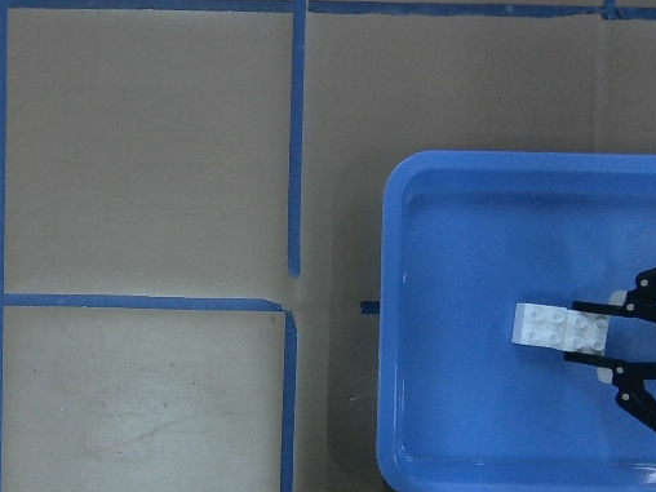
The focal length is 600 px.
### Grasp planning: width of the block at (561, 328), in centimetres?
3

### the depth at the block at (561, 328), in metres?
0.46

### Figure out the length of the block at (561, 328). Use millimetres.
69

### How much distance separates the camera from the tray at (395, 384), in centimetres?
45

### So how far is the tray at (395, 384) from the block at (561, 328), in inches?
5

